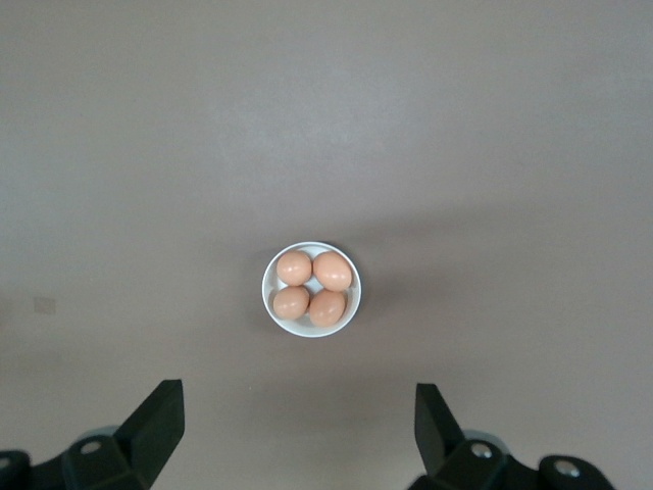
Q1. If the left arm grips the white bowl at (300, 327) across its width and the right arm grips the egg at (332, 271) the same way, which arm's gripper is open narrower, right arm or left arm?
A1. Right arm

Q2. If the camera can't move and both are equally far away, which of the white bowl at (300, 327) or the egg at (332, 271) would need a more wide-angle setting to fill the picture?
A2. The white bowl

